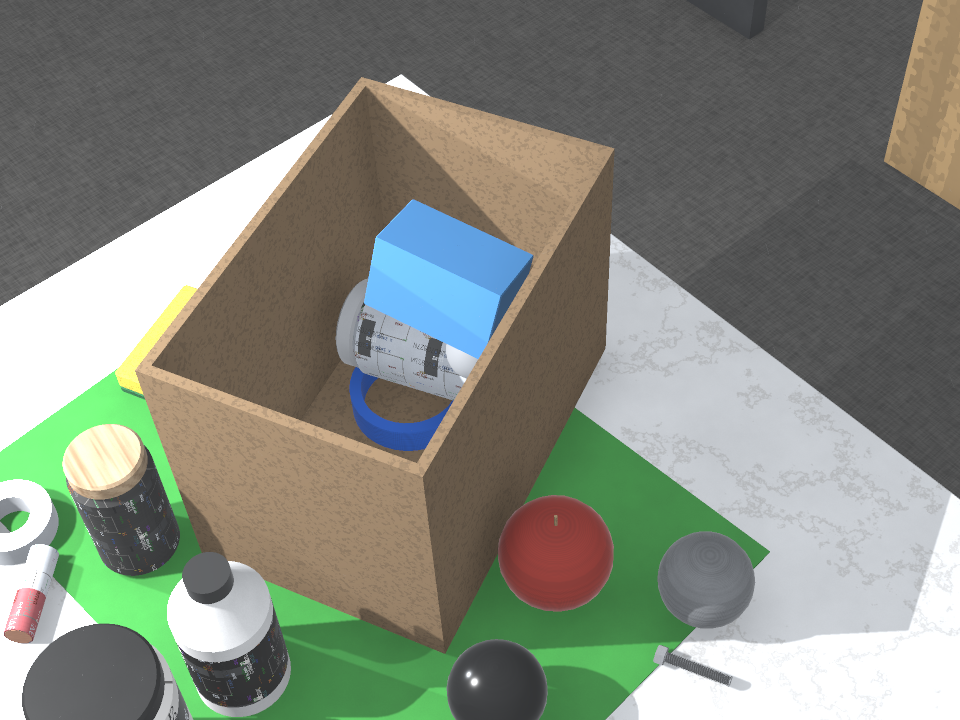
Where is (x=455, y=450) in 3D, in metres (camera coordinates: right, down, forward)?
(-0.015, 0.055, 0.870)

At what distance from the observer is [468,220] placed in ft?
3.636

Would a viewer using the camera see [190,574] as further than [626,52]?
No

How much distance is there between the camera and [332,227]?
3.509 ft

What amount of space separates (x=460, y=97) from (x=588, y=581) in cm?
148.1

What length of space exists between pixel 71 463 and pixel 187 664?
15.9 cm

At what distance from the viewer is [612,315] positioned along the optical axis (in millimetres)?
1188

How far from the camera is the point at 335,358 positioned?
115.3cm

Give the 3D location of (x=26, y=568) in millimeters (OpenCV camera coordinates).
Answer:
(-328, 151, 1033)

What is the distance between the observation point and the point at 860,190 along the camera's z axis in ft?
7.086

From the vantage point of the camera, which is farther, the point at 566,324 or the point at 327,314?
the point at 327,314

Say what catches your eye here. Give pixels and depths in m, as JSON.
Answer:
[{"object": "bottle", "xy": [229, 635], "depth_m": 0.900}, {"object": "battery", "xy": [31, 594], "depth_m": 1.019}]

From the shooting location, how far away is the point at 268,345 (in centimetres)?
103.2

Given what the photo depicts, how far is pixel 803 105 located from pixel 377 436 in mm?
1404

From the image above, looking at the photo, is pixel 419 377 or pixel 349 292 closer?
pixel 419 377

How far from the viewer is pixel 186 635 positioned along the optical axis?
2.963ft

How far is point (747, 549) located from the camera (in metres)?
1.041

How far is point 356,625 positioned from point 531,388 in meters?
0.211
